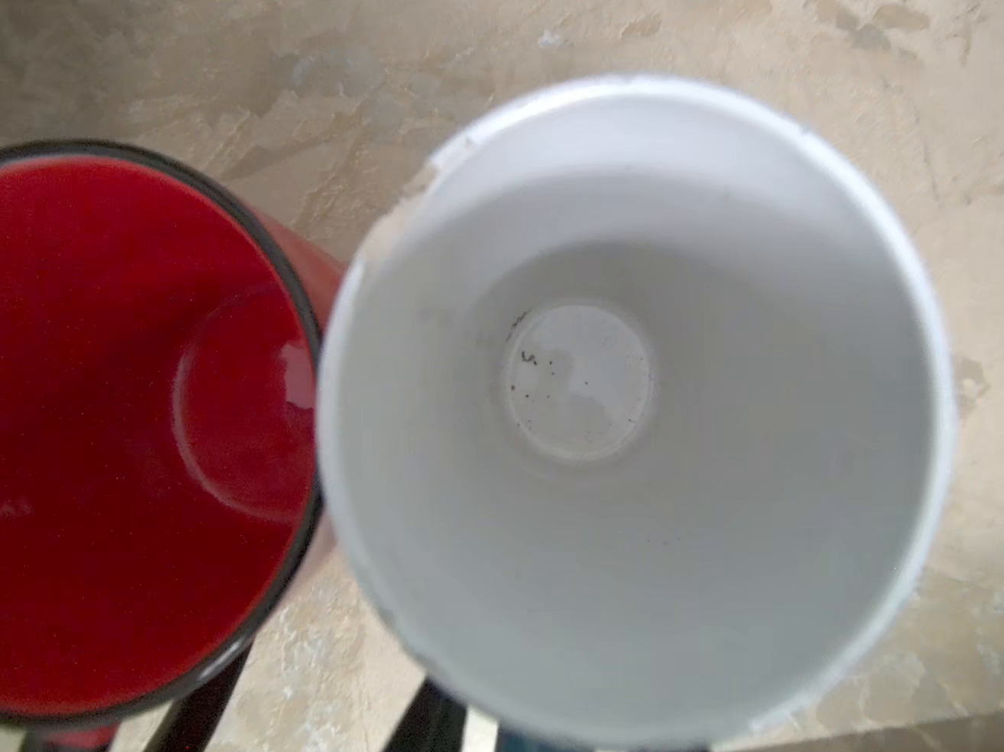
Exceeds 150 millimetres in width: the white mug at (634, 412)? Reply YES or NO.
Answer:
NO
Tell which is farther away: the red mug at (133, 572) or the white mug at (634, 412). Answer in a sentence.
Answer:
That's the white mug.
